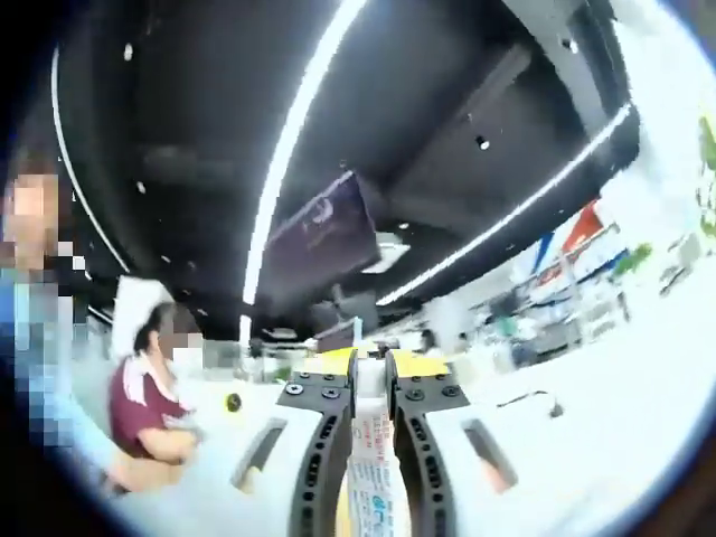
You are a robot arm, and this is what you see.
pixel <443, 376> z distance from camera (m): 0.078
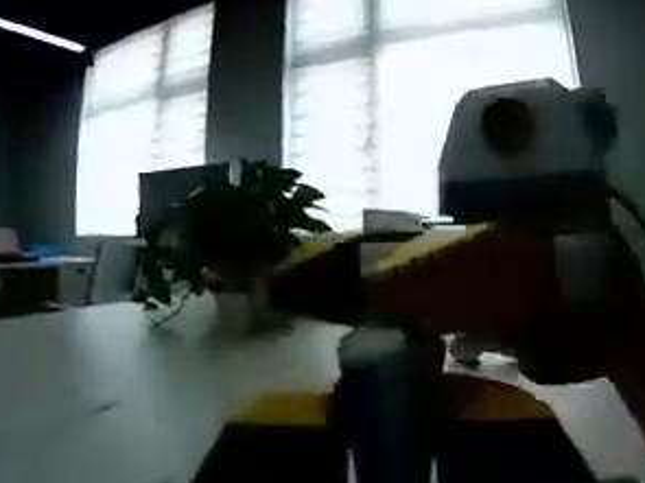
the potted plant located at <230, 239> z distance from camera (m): 0.952
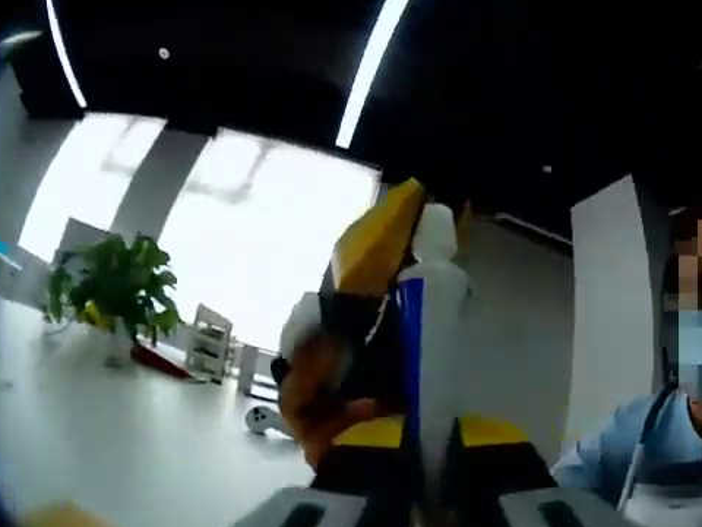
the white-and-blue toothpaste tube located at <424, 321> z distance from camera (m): 0.096
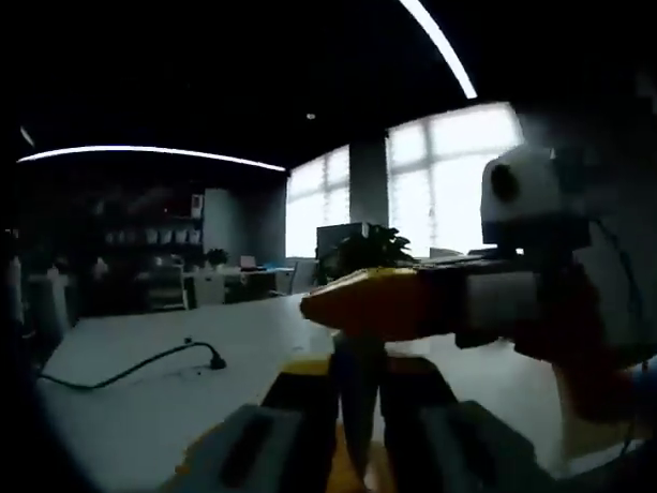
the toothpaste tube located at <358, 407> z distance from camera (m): 0.093
